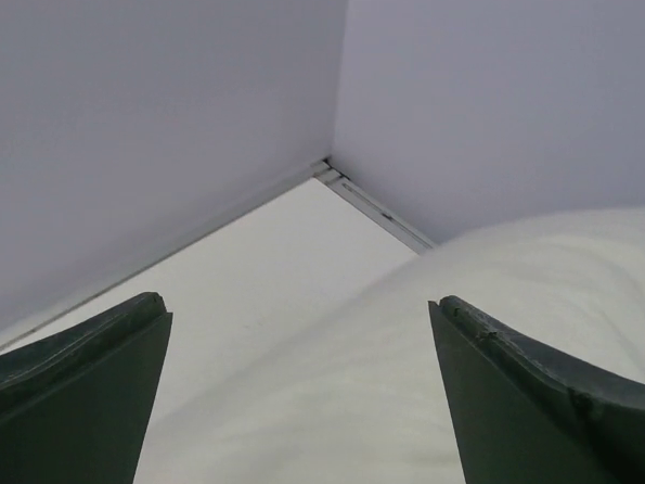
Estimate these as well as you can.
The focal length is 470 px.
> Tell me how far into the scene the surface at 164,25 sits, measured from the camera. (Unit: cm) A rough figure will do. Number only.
51
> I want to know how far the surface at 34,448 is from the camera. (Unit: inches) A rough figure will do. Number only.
3
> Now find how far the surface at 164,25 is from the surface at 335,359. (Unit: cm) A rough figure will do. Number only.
43
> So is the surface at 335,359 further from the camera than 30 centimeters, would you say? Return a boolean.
true
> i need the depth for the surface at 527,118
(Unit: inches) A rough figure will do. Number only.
23
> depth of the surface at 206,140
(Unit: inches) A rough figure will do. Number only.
25
